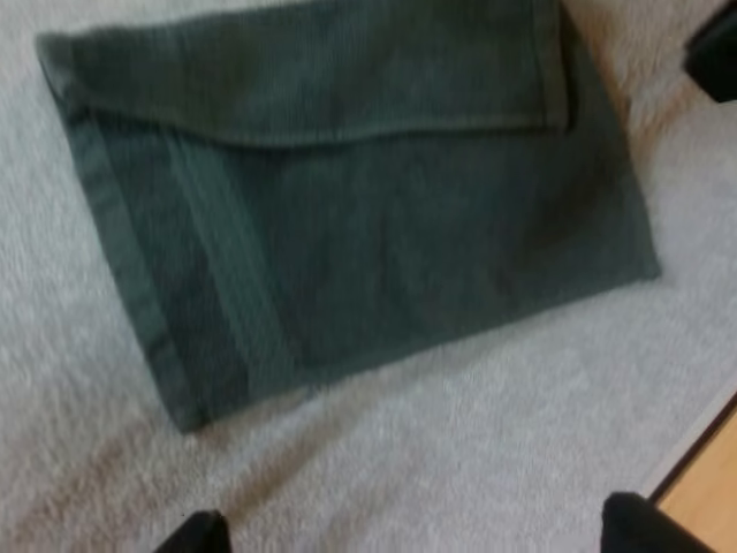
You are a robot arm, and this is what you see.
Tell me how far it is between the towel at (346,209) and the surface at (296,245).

1.3 in

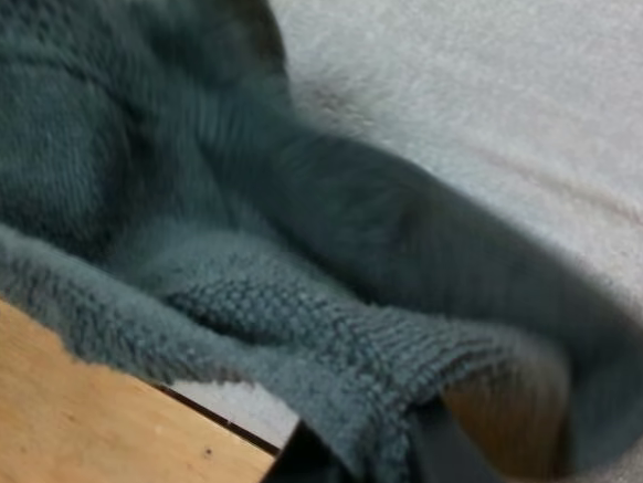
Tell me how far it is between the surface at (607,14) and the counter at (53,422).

16.9 in

